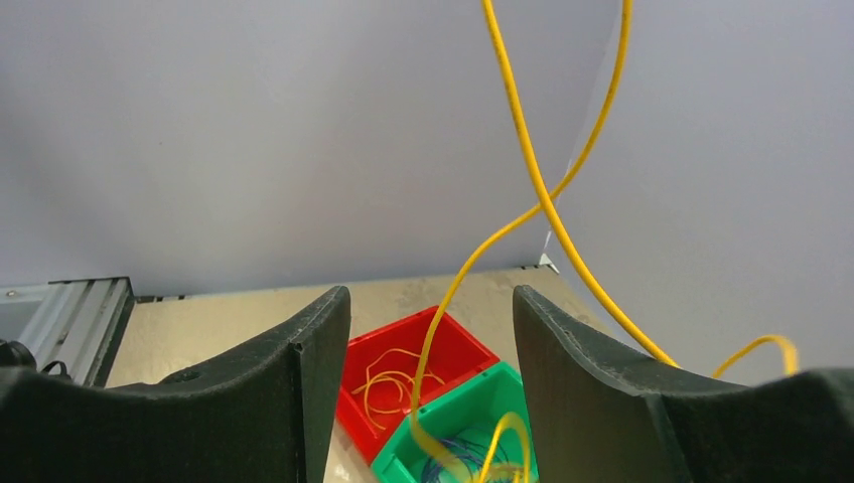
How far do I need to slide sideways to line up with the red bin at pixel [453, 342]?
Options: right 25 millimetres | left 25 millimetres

right 25 millimetres

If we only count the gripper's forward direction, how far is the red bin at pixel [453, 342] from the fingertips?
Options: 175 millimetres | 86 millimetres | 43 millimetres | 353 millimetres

175 millimetres

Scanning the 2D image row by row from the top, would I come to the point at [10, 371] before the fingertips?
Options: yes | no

no

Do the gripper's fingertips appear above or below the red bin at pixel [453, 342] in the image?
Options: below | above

above

